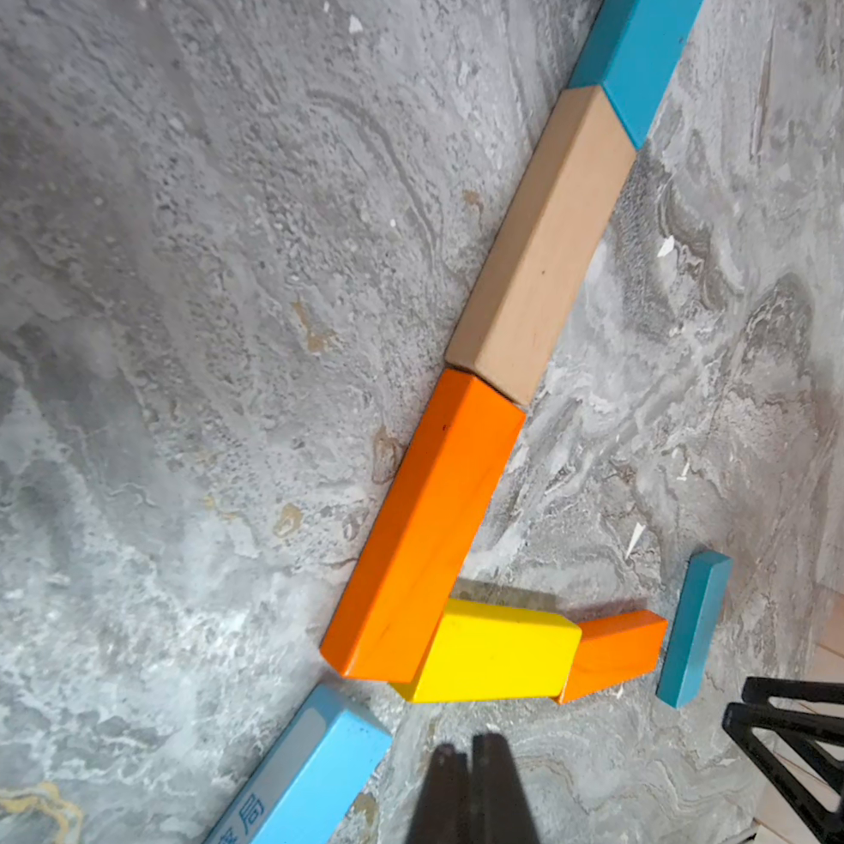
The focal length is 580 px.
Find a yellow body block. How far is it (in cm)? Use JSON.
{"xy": [498, 652], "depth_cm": 20.8}
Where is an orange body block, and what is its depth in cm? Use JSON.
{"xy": [425, 531], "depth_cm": 17.0}
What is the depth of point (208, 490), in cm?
13.7
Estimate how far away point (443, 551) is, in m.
0.176
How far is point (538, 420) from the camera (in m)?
0.216
